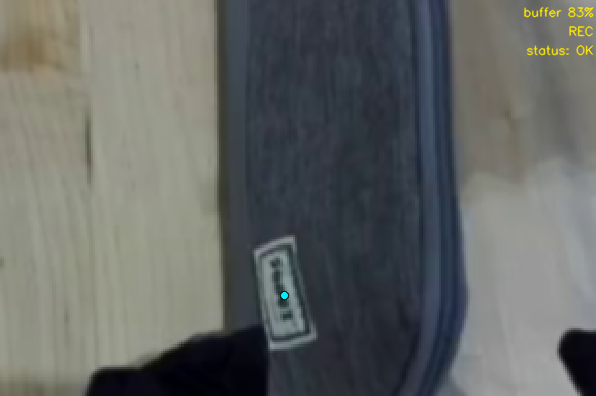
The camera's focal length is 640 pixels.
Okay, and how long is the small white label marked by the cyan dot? In the real world, the longest dimension of the small white label marked by the cyan dot is about 1.5 inches.
